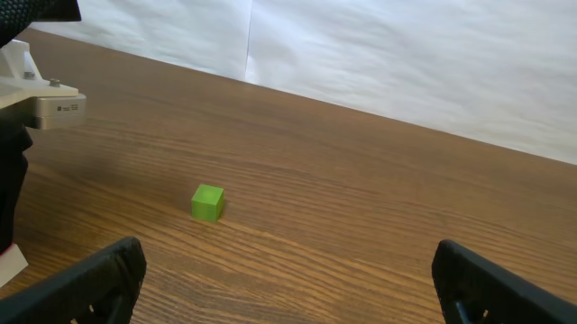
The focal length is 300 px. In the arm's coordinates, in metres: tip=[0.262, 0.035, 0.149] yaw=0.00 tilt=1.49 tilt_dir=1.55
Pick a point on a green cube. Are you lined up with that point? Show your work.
Green cube: pixel (208, 202)
Spot straight below the gripper: below the image
Gap right in the image: about -0.064 m
Gap up in the image: about 0.167 m
Image right, in the arm's axes = (cos(yaw), sin(yaw)) = (cos(0.00), sin(0.00)) = (1.000, 0.000)
Image up, in the arm's axes = (-sin(yaw), cos(yaw)) = (0.000, 1.000)
Move = gap right * image right + gap up * image up = -0.064 * (1.000, 0.000) + 0.167 * (0.000, 1.000) = (-0.064, 0.167) m
New position = tip + move = (0.262, 0.035) + (-0.064, 0.167) = (0.198, 0.202) m
Length of the move = sqrt((-0.064)^2 + 0.167^2) = 0.179 m
Lined up (within 0.02 m)? 0.179 >= 0.02, so no
